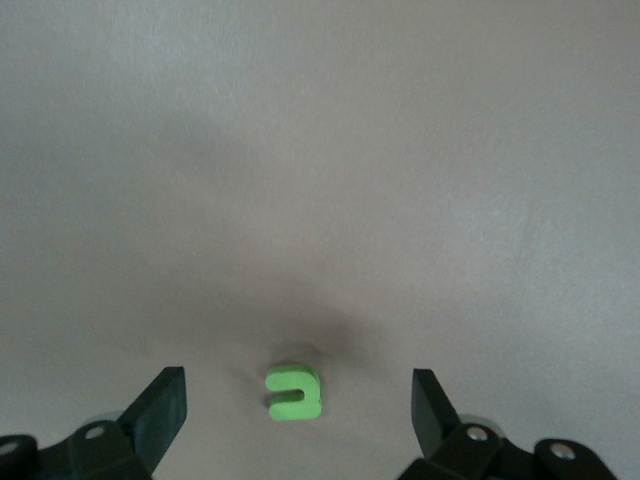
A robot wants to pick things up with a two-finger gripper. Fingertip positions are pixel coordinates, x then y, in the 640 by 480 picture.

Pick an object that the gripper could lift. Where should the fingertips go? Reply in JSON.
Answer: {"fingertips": [[246, 389], [342, 387]]}

